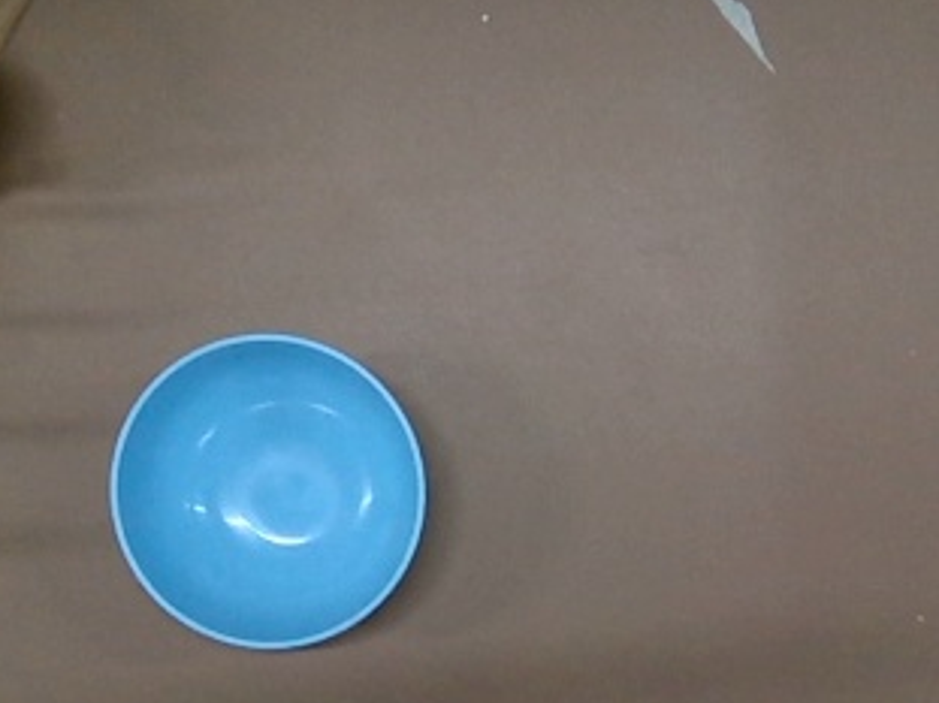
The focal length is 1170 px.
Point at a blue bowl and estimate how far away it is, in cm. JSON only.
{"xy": [270, 490], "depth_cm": 53.6}
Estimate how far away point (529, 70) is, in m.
0.537
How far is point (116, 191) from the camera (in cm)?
54.0
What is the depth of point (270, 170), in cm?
53.9
